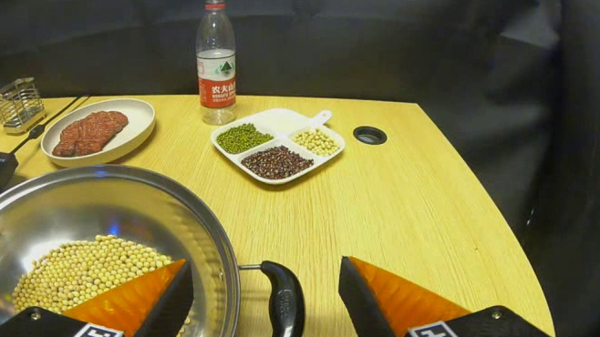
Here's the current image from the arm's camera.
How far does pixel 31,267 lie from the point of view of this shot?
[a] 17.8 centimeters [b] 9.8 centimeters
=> a
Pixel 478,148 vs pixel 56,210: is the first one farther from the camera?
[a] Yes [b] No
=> a
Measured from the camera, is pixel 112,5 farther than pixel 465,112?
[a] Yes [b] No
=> b
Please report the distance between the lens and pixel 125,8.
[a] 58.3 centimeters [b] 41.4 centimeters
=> b
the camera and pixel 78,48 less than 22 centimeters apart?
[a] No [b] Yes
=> a
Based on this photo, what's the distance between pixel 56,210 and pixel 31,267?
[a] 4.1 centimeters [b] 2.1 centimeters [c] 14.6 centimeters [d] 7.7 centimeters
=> d
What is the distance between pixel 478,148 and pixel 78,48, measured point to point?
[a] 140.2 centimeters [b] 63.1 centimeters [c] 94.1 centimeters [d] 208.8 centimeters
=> c
